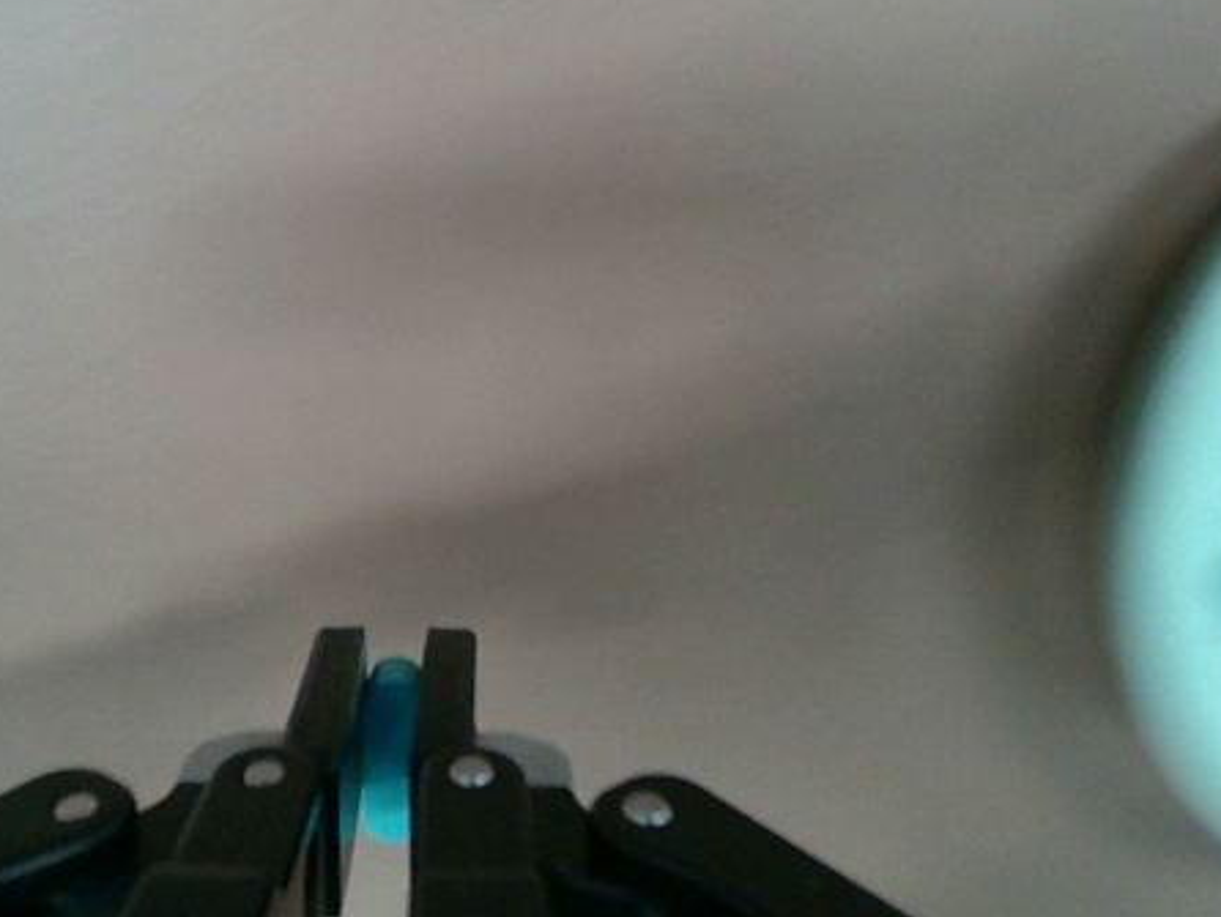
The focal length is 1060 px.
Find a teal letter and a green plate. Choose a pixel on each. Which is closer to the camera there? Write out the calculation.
Teal letter: pixel (390, 745), depth ≈ 15.0 cm
Green plate: pixel (1203, 557), depth ≈ 22.5 cm
Comparison: 15.0 < 22.5
Closer to the camera: teal letter
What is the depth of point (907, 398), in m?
0.222
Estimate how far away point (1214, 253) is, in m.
0.220
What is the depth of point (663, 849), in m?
0.103
